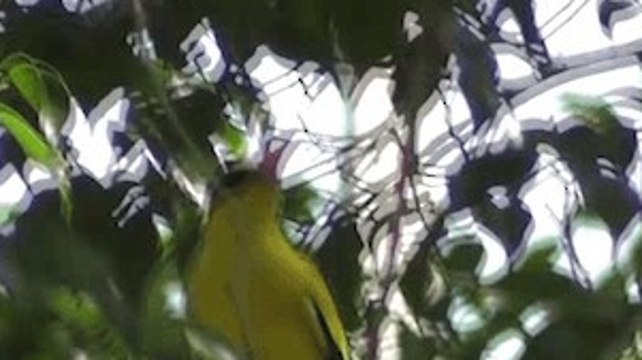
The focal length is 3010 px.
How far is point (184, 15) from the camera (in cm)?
225.2
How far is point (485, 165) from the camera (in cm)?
224.7
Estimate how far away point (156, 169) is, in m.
2.129
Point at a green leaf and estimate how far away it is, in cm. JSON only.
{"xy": [39, 90], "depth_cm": 192.6}
